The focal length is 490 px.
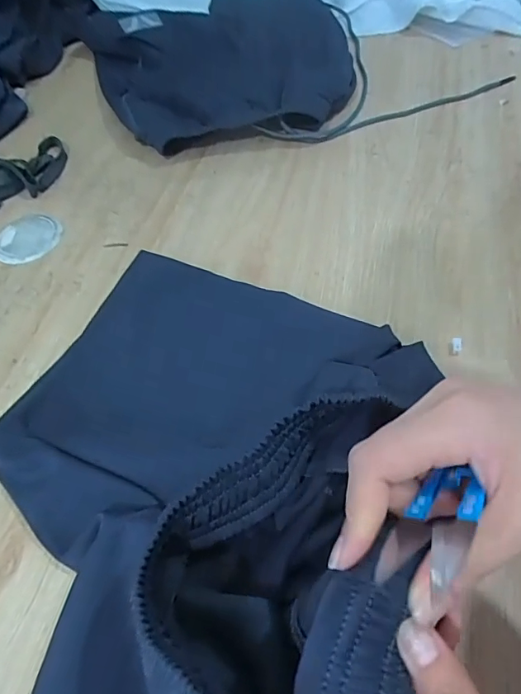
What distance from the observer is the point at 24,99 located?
643mm

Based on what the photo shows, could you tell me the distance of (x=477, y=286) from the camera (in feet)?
1.33

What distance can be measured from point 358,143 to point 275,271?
0.21 metres

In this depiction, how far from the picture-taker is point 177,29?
669 millimetres

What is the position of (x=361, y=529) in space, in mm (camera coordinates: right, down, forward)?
(39, 70, 191)

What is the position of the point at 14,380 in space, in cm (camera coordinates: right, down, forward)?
(-19.5, 2.5, 41.0)

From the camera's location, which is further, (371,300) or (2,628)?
(371,300)

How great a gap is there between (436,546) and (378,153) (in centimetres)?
46.0

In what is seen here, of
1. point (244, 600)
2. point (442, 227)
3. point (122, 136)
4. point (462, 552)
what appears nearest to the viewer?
point (462, 552)

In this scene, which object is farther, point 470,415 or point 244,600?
point 244,600

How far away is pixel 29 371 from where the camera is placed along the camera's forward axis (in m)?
0.41

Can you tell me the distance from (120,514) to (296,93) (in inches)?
18.00

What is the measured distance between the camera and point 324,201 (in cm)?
48.0

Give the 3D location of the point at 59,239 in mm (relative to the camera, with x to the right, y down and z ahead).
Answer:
(-196, -106, 495)

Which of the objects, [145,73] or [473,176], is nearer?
[473,176]

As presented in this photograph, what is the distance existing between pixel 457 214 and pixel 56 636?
1.479 ft

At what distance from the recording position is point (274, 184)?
1.668 ft

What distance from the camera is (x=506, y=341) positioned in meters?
0.38

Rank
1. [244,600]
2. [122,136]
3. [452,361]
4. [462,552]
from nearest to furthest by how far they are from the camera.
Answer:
[462,552]
[244,600]
[452,361]
[122,136]

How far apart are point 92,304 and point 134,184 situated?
0.540 ft

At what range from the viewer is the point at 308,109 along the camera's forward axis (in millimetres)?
535

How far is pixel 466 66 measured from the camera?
602mm

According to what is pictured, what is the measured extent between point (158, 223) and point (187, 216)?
0.098ft
